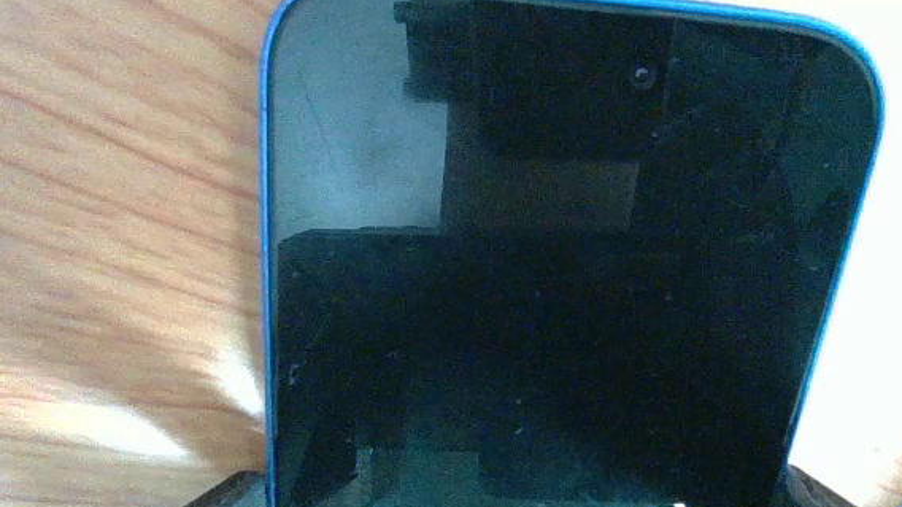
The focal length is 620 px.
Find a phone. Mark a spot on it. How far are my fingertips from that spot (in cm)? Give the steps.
Where the fingertips would meet: pixel (511, 506), depth: about 9.5 cm
Phone: pixel (562, 208), depth: about 7.3 cm
Forward = object depth - fingertip depth = 7.3 - 9.5 = -2.2 cm
Right of the fingertips: about 0.6 cm
Down from the fingertips: about -4.3 cm
Straight-line distance = sqrt(forward^2 + right^2 + down^2) = sqrt((-2.2)^2 + 0.6^2 + (-4.3)^2) = 4.9 cm
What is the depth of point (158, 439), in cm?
8.8
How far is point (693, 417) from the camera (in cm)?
8.3
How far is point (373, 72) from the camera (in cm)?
6.8
